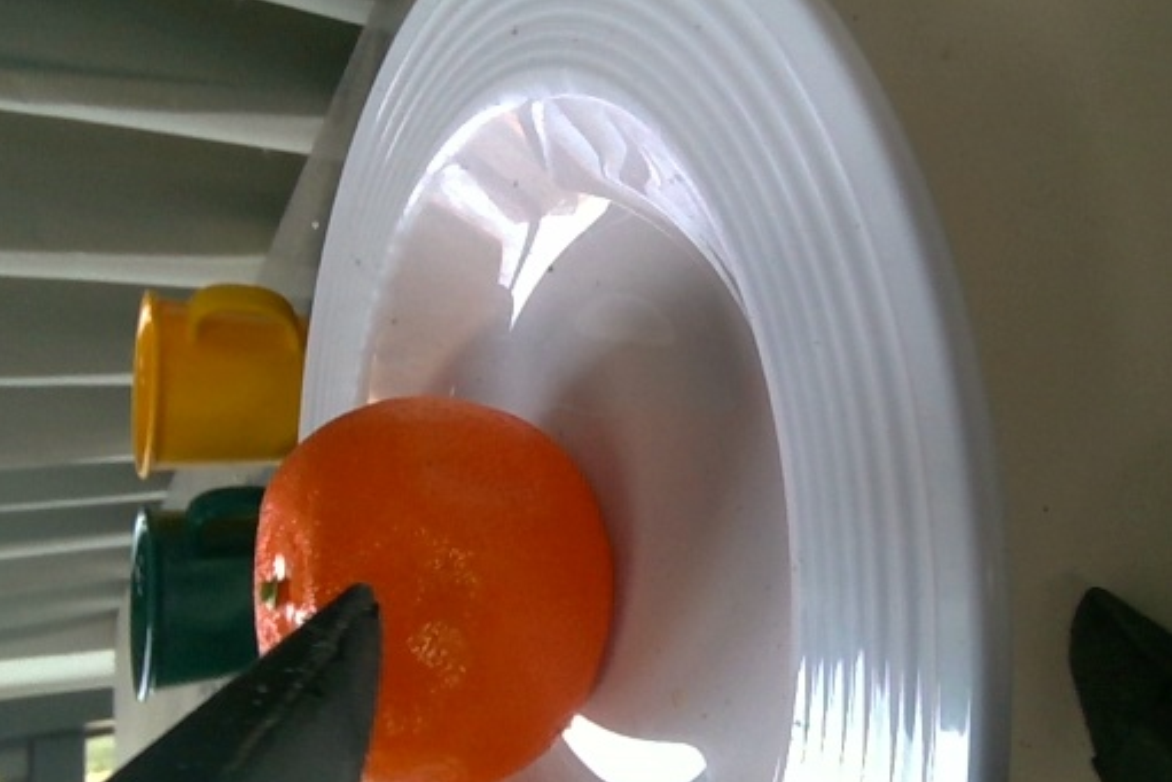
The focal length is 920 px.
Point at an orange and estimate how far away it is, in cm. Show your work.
Position in the image: (434, 501)
Edge pixels: (324, 427), (553, 740)
Apparent span = √((553 - 324)² + (740 - 427)²) = 388 px
Actual span ≈ 6.6 cm
Distance = focal length × actual span / apparent span = 920 × 6.6 / 388 = 15.6 cm
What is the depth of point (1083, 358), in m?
0.094
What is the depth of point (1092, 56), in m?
0.093
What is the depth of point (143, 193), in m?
0.436
